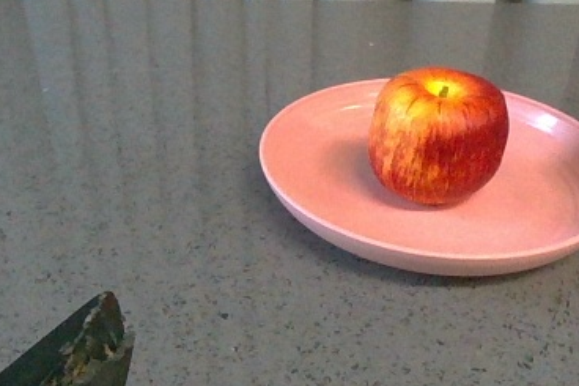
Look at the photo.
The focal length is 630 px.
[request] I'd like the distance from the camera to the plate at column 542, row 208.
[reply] It's roughly 33.2 cm from the lens.
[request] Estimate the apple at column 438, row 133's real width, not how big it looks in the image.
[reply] The apple at column 438, row 133: about 6.7 cm.
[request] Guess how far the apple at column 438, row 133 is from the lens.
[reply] Looks like 29.5 cm.
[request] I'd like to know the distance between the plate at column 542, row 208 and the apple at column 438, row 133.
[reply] That's roughly 8.2 cm.
